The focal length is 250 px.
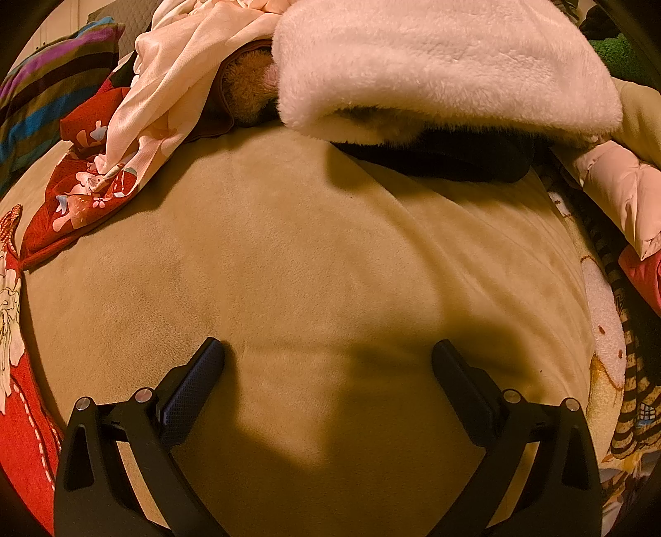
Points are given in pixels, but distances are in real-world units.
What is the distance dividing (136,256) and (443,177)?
0.199m

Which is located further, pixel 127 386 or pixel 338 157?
pixel 338 157

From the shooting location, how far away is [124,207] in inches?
5.03

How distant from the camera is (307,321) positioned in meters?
0.106

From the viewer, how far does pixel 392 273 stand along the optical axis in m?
0.118

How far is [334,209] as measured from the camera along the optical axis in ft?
0.439

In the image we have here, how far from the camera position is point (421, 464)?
0.076m

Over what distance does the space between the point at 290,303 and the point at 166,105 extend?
0.519 feet

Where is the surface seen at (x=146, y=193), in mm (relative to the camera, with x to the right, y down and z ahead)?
(-127, -54, 137)

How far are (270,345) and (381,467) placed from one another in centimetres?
6.9

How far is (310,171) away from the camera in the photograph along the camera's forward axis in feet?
0.479

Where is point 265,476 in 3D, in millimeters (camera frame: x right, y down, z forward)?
(-24, 77, 70)

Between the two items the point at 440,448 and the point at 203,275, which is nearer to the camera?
the point at 440,448

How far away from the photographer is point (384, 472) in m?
0.075

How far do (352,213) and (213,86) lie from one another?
151 millimetres

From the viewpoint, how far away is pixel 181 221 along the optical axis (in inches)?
4.96

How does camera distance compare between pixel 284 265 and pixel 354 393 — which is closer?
pixel 354 393
